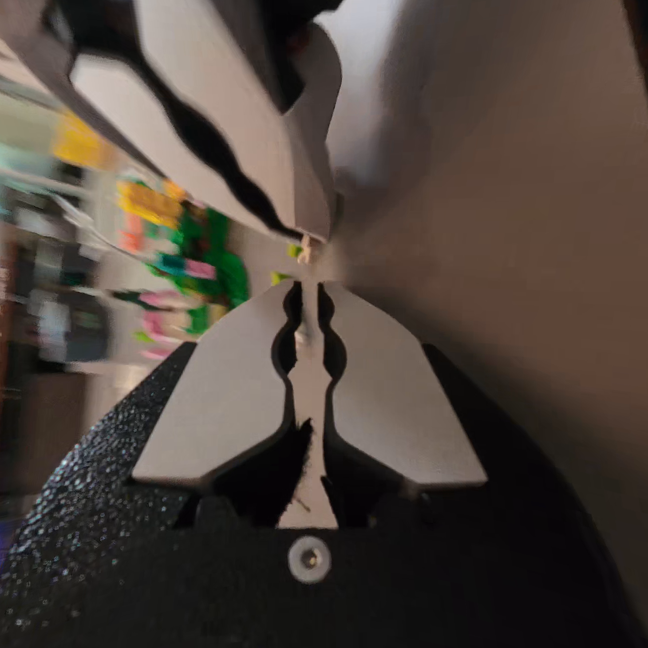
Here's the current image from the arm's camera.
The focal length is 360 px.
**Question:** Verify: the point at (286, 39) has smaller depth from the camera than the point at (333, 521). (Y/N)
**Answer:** Y

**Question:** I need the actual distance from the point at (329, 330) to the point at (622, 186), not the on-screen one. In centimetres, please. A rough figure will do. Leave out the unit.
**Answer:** 8

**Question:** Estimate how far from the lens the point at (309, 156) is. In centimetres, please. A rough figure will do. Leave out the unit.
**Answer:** 11

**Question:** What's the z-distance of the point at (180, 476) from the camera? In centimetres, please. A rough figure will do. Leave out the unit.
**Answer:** 6

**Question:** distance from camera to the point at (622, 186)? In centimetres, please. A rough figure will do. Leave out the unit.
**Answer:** 8

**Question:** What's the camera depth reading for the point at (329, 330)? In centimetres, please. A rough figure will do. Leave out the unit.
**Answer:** 10

